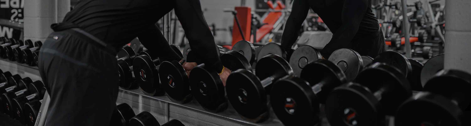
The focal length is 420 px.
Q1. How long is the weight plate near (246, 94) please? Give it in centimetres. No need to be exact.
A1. Approximately 20 centimetres

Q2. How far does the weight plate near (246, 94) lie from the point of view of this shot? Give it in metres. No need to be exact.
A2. Approximately 1.60 metres

